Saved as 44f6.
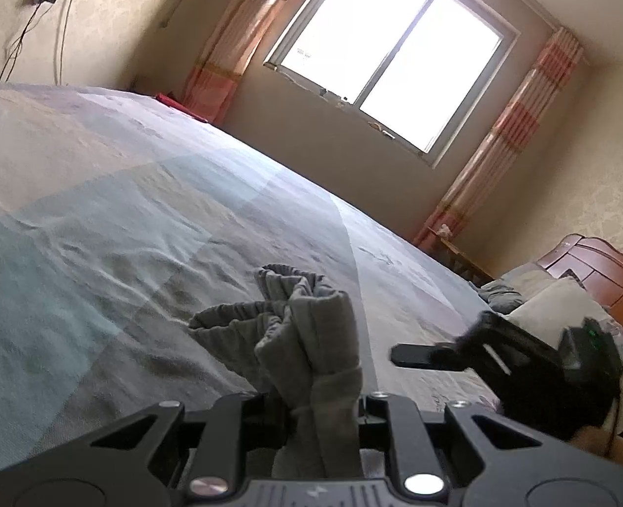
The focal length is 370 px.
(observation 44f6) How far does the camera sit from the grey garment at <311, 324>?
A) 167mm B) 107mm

B)

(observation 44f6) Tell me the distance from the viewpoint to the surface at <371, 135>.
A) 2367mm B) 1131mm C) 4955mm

A)

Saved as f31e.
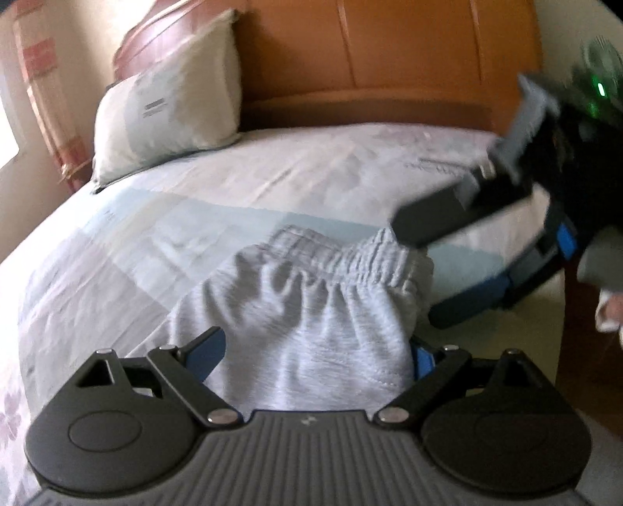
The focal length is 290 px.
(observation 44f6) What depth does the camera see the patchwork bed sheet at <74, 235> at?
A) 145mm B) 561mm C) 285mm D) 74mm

C)

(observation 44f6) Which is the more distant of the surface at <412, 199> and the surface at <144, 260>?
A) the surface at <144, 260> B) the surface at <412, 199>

B)

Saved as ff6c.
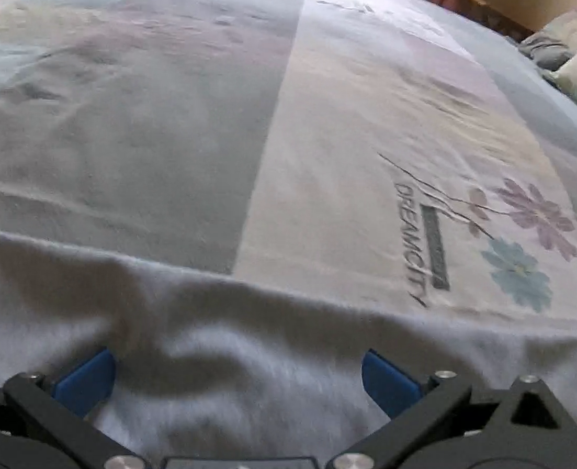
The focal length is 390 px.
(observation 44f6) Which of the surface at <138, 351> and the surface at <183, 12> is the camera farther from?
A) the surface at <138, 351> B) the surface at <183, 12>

B)

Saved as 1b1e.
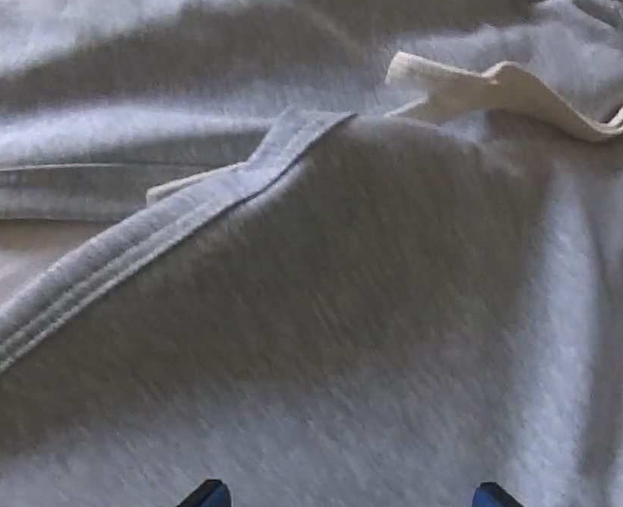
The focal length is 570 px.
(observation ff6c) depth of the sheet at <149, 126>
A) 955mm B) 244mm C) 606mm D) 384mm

B)

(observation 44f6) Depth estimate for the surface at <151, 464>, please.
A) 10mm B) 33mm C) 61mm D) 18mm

C)

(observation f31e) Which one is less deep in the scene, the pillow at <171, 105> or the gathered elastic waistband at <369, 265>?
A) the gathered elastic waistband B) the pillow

A)

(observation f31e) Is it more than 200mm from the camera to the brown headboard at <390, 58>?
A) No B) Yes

B)

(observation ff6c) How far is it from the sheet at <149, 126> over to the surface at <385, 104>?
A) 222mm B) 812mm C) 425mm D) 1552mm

A)

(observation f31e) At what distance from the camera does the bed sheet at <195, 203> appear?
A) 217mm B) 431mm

B)

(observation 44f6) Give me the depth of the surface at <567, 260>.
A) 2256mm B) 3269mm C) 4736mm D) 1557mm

D)

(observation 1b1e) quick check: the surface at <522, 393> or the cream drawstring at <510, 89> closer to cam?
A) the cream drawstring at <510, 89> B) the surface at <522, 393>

B)

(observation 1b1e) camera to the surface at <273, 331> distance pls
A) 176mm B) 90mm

A)

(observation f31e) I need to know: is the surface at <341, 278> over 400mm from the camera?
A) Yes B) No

B)

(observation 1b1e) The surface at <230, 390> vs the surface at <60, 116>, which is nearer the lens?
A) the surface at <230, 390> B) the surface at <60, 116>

A)

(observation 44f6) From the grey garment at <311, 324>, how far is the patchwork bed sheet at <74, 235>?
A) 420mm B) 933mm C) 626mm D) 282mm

D)

